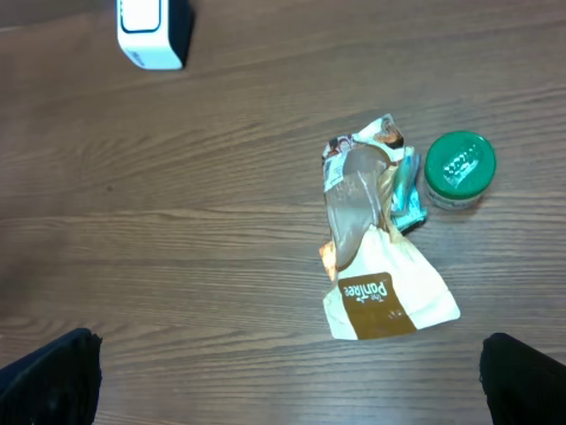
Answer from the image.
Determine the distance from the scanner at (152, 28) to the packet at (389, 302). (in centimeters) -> 49.2
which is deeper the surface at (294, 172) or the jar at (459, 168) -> surface at (294, 172)
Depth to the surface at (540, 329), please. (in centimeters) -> 38.5
